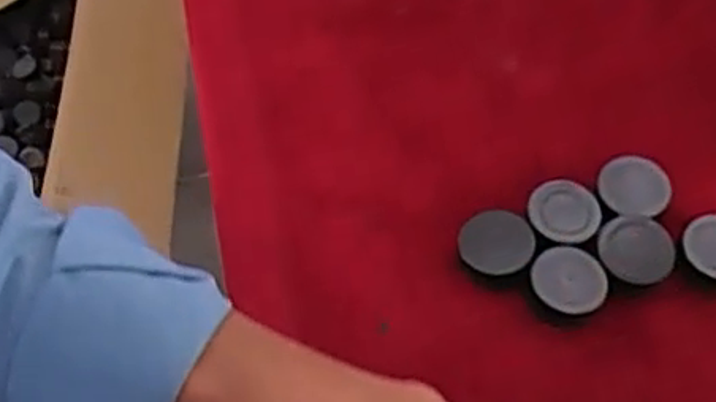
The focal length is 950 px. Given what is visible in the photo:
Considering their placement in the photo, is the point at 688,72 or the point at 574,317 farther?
the point at 688,72

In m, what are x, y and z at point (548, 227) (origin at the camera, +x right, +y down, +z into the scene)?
(0.084, 0.012, 0.426)

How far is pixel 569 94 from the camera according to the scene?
18.86 inches

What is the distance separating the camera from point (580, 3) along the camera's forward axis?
1.705 ft

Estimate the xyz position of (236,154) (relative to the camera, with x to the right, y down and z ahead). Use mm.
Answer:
(-61, -23, 473)

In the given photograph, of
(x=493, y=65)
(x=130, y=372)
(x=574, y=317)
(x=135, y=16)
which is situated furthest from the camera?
(x=135, y=16)

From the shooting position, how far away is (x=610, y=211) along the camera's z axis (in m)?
0.433

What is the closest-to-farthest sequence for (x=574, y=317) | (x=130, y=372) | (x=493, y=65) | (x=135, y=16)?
1. (x=130, y=372)
2. (x=574, y=317)
3. (x=493, y=65)
4. (x=135, y=16)

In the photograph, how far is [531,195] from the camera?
43.4 centimetres

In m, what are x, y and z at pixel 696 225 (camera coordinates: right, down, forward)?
(0.151, 0.011, 0.434)

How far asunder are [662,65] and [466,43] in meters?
0.100

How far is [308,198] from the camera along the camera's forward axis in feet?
1.468

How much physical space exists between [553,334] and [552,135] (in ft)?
0.326

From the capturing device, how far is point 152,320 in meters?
0.335

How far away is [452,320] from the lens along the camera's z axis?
42.3 centimetres

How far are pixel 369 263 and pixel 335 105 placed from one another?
94mm

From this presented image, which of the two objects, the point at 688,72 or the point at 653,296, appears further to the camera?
the point at 688,72

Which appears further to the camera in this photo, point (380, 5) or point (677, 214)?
point (380, 5)

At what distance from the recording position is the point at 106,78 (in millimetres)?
1300

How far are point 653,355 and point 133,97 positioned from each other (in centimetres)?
100.9

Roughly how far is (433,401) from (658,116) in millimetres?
226

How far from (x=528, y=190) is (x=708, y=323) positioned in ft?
0.310

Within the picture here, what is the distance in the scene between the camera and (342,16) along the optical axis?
51.0 centimetres
